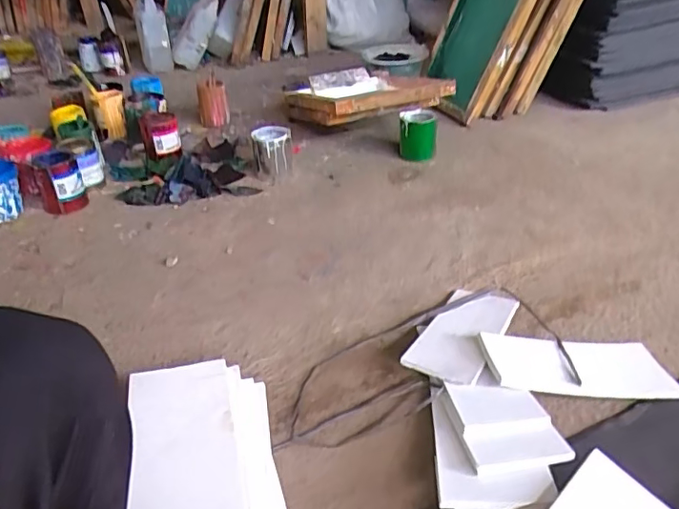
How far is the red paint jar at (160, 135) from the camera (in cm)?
162.2
